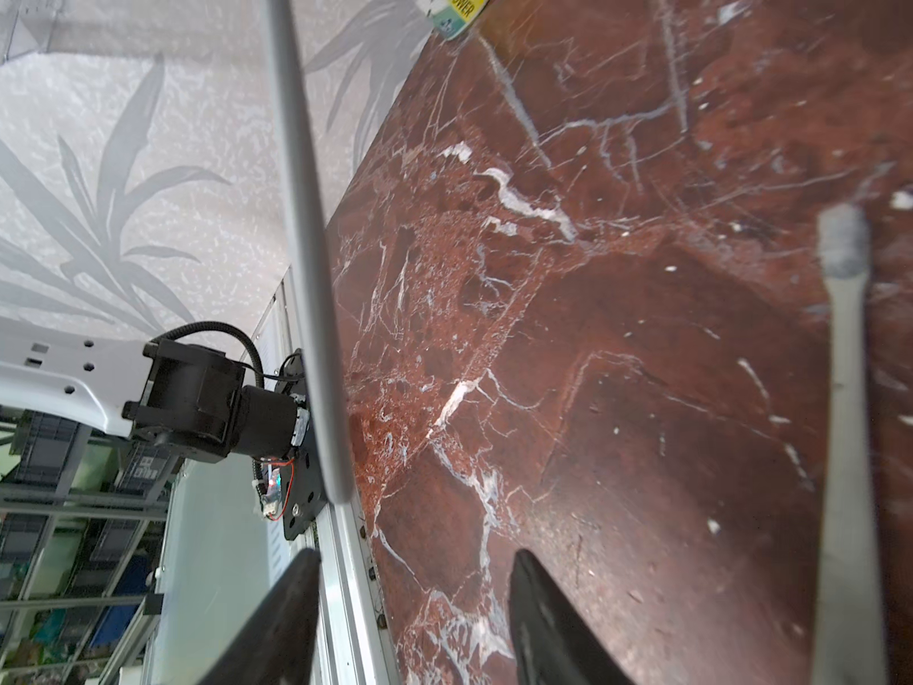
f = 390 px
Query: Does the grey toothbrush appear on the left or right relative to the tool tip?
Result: right
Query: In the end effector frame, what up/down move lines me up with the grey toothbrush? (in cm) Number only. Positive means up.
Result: -2.3
